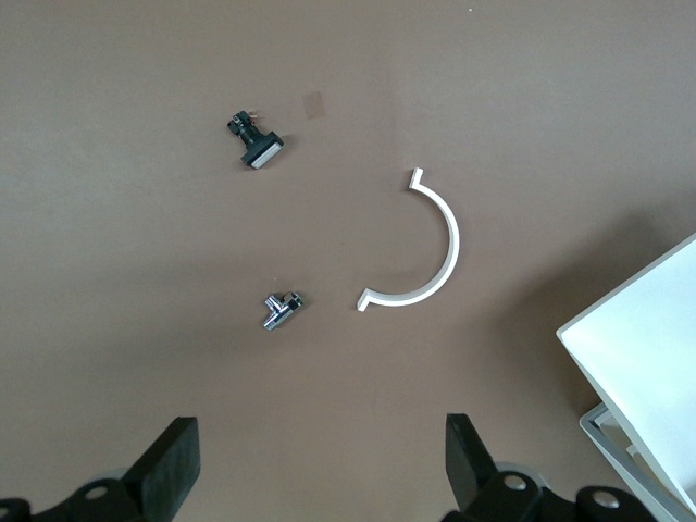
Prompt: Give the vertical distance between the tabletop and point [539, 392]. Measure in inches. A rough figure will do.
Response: About 0 inches

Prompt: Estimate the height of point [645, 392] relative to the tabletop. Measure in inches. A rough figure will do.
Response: About 6 inches

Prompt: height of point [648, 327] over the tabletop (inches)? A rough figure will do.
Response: About 6 inches

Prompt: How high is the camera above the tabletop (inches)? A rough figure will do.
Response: About 21 inches

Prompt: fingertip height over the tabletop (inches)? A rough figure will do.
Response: About 15 inches

